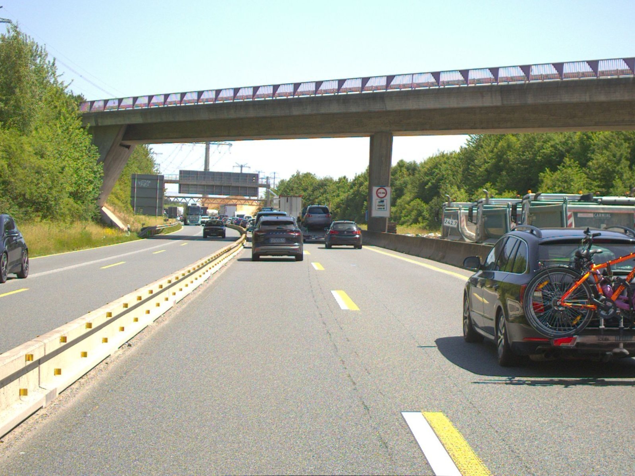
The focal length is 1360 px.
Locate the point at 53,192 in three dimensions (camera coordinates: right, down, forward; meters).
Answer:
(-13.58, -2.31, 70.03)

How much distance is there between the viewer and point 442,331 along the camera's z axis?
18.4m

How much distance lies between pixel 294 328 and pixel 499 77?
5983 cm

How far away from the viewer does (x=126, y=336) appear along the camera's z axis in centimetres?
1560

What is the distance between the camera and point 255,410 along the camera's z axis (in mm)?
10767

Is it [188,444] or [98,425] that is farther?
[98,425]

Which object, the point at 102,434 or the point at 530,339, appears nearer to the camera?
the point at 102,434

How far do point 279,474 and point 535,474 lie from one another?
1.52m

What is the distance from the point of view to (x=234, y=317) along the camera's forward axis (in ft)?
66.5

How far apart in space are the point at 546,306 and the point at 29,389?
455 centimetres

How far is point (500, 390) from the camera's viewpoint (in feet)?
39.8

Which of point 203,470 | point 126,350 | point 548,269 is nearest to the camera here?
point 203,470

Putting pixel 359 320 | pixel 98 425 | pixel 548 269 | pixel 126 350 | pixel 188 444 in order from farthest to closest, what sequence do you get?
pixel 359 320
pixel 126 350
pixel 548 269
pixel 98 425
pixel 188 444

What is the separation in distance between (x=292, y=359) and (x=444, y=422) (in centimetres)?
471

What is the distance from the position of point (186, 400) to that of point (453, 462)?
11.1ft

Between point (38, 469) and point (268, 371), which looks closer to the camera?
point (38, 469)

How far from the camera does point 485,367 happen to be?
14.0m

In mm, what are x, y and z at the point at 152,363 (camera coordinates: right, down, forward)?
(-1707, 1295, 14116)

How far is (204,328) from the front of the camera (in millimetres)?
18677

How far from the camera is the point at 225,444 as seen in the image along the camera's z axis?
9.12 meters

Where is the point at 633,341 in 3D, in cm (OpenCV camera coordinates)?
(276, 90, 1186)

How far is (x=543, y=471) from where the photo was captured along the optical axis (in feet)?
27.2

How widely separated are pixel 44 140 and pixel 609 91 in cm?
2953
